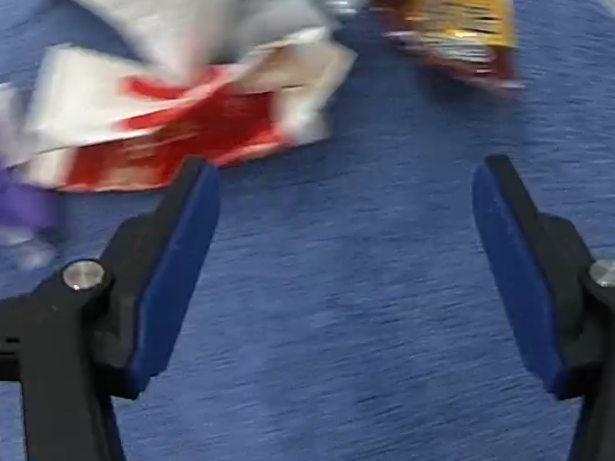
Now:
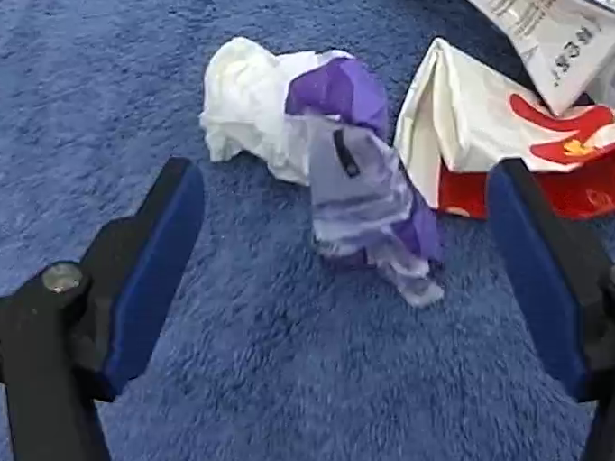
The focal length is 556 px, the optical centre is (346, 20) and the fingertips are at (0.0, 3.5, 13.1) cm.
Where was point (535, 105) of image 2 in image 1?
[153, 80]
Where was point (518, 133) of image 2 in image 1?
[112, 111]
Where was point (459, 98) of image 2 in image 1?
[55, 94]
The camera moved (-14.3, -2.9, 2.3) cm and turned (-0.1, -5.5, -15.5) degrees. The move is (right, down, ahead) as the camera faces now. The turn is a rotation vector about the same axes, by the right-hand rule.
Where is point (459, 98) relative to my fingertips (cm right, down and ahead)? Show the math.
Same point in image 1: (55, 94)
Lens distortion: too large to triangulate
Estimated depth ~ 19.6 cm
Right of the camera = (x - centre x) * depth / focal length = (459 - 346) * 19.6 / 556 = 4.0 cm
Down from the camera = (y - centre y) * depth / focal length = (98 - 20) * 19.6 / 556 = 2.7 cm
From the fingertips = (right, down, depth) - fingertips = (4.0, 2.7, 19.6) - (0.0, 3.5, 13.1) = (4.0, -0.8, 6.5) cm
If I closed now, would that point be between the fingertips? no
